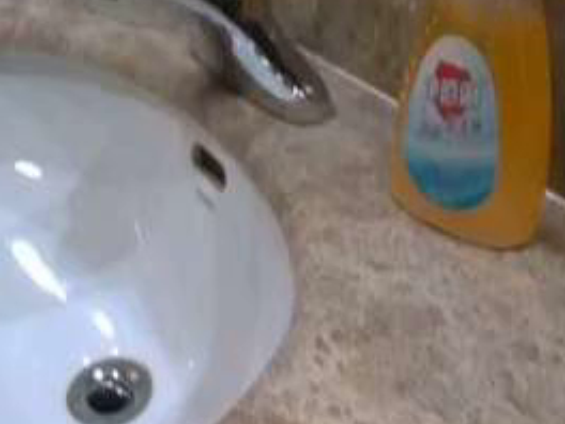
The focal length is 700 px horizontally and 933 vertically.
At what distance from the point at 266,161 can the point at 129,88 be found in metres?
0.17

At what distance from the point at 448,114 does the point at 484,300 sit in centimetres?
7.9

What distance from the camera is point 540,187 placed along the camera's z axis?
0.38 metres

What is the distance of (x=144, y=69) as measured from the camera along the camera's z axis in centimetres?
59.3

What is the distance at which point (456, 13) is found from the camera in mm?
370

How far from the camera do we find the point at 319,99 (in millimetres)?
505

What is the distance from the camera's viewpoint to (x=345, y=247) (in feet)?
1.26

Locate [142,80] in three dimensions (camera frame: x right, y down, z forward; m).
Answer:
(-0.112, -0.078, 0.586)

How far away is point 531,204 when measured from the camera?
37.5cm

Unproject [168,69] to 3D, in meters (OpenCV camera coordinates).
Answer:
(-0.091, -0.085, 0.585)

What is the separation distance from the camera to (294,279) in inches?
14.42

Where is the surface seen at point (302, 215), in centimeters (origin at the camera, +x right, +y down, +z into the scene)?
(1.2, 0.2, 40.8)

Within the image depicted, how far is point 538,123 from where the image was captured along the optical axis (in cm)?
36.6

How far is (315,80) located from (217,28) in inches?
2.94

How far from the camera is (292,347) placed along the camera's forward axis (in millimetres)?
316
